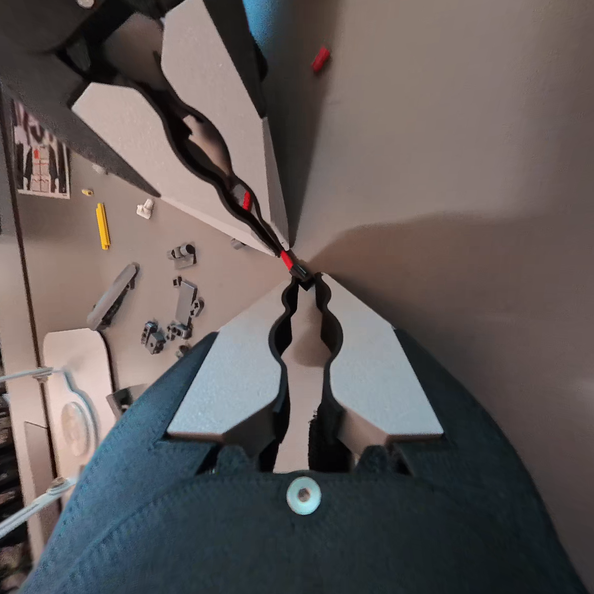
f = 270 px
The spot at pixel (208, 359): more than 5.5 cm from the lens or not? Yep
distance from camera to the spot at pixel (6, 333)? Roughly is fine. 46 cm
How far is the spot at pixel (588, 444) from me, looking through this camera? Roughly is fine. 10 cm
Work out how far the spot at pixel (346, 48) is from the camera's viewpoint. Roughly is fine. 14 cm
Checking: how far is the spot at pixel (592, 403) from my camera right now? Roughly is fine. 10 cm
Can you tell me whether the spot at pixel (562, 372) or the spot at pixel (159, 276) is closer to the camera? The spot at pixel (562, 372)
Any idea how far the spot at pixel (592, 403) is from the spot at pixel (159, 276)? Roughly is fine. 27 cm
